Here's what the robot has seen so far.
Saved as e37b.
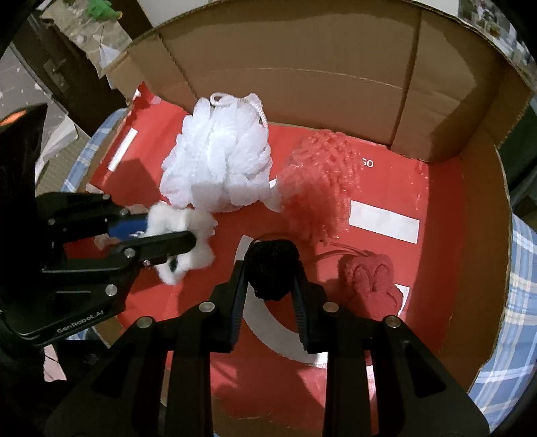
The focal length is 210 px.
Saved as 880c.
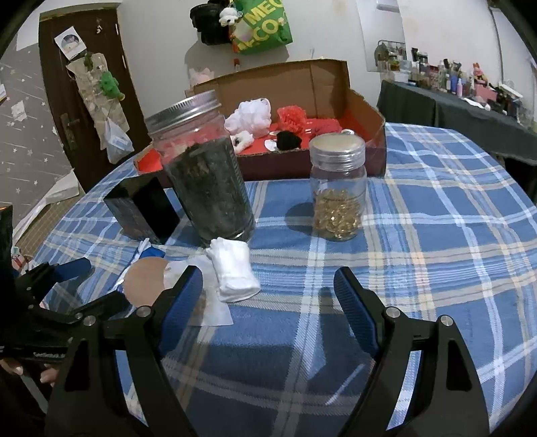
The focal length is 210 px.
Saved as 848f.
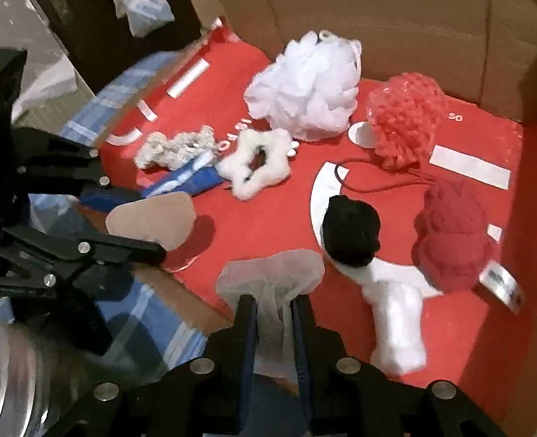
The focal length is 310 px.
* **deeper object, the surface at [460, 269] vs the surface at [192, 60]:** surface at [192, 60]
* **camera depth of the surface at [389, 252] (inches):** 7
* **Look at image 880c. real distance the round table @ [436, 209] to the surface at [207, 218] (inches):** 9
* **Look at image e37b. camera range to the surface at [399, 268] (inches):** 5
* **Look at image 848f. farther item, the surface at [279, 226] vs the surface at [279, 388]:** surface at [279, 226]
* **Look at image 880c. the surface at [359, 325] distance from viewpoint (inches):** 3
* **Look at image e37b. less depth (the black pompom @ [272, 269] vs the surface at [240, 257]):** black pompom @ [272, 269]
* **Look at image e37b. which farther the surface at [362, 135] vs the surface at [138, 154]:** surface at [138, 154]
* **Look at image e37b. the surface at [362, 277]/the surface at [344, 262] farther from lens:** surface at [344, 262]
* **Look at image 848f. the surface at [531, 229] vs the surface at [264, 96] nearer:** surface at [531, 229]
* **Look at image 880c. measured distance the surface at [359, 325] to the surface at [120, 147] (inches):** 60
